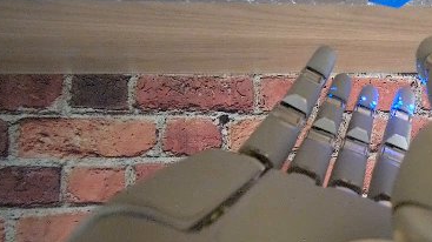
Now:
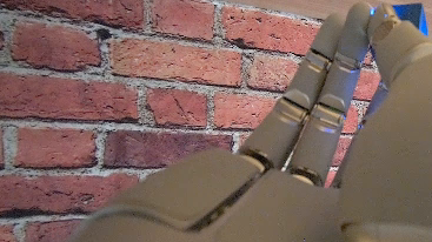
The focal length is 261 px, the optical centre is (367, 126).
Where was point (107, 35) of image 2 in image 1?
[227, 120]
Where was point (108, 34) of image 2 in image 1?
[227, 119]
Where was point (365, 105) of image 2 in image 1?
out of view
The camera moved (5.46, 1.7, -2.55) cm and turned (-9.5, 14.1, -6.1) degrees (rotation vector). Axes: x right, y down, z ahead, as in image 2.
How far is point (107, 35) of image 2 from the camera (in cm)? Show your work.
Same point in image 1: (227, 120)
Lens distortion: small, but non-square pixels can throw off triangulation
Estimated depth ≈ 40.7 cm
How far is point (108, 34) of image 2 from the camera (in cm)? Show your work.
Same point in image 1: (227, 119)
Lens distortion: small, but non-square pixels can throw off triangulation
Estimated depth ≈ 40.7 cm
